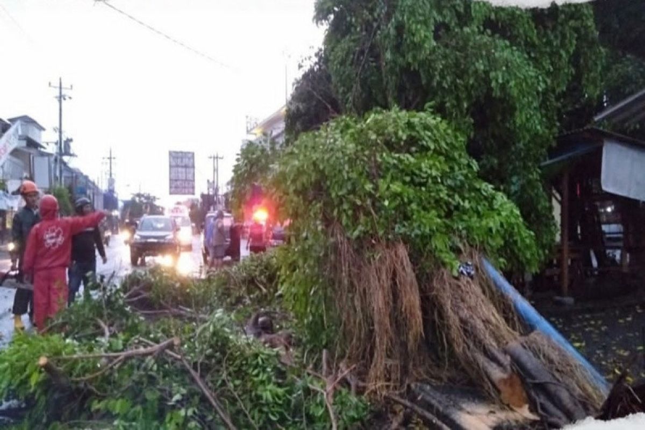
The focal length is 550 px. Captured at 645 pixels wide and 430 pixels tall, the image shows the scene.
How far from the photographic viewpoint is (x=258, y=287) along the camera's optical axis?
7.89 m

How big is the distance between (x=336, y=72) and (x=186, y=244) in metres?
15.4

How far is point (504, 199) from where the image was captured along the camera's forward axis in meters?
5.24

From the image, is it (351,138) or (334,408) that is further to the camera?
(351,138)

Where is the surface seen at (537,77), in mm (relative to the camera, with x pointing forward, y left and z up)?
(7742, -3004, 1924)

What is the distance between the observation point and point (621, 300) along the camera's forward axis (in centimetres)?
944

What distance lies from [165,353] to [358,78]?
5.79 meters

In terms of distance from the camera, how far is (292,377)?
13.4 ft

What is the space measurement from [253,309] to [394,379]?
2.93 meters

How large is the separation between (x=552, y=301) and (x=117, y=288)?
7227 mm

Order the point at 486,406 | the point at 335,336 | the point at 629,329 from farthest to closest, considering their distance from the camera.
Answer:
1. the point at 629,329
2. the point at 335,336
3. the point at 486,406

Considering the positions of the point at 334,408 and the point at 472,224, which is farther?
the point at 472,224

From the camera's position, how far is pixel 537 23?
26.7 ft

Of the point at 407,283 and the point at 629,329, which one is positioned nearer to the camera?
the point at 407,283

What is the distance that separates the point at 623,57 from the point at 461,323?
6.99 m

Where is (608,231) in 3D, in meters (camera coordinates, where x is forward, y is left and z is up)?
(14.48, -7.47, -0.43)

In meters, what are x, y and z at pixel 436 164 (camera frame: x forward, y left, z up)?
(5.05, -1.04, 0.46)

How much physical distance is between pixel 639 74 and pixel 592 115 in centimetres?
203

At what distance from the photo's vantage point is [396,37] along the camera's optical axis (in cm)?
759

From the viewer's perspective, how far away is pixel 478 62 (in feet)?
23.9

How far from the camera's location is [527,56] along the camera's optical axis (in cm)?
788

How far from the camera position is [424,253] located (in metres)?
4.59

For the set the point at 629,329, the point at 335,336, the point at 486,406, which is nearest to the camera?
the point at 486,406
